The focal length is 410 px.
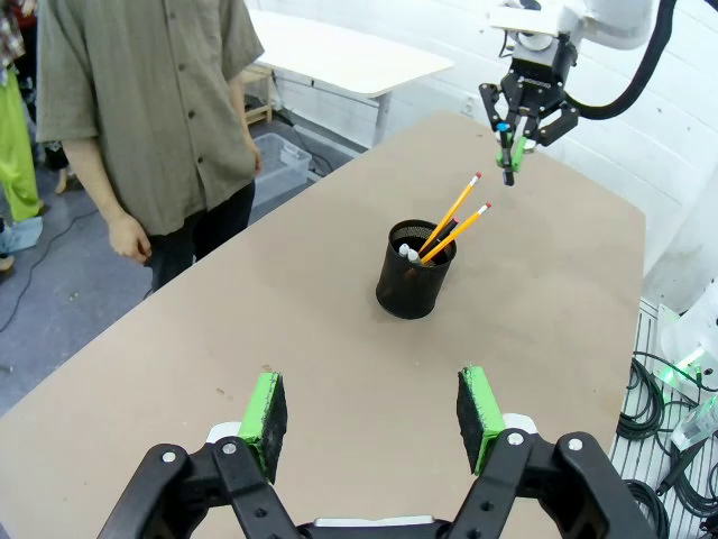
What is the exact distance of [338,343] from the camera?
47.7cm

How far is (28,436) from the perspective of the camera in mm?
324

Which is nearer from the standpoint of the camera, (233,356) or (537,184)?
(233,356)

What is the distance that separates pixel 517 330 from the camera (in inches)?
20.43

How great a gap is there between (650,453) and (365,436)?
0.55 metres

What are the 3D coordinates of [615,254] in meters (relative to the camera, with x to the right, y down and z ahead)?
(0.489, -0.035, 0.665)

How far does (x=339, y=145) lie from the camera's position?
279.4cm

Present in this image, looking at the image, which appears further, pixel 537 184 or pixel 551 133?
pixel 537 184

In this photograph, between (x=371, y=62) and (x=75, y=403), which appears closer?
(x=75, y=403)

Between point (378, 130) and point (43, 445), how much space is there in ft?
3.98

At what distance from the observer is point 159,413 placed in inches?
15.08

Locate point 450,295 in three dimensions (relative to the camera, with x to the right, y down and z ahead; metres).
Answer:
(0.128, 0.032, 0.548)

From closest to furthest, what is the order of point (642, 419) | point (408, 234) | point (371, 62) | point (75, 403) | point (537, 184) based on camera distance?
point (75, 403)
point (408, 234)
point (642, 419)
point (537, 184)
point (371, 62)

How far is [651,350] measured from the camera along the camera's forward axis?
67.8cm

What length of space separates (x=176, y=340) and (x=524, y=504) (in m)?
0.43

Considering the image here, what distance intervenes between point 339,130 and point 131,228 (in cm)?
222.5

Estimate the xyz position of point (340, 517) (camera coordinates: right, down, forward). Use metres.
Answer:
(-0.016, 0.232, 0.339)

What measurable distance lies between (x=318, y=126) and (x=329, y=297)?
8.465 feet

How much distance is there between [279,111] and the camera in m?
3.00

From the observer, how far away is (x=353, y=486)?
36.3 cm

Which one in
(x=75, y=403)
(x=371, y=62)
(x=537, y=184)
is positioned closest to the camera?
(x=75, y=403)

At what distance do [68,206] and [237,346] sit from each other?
2.15m

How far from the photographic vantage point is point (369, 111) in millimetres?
2463
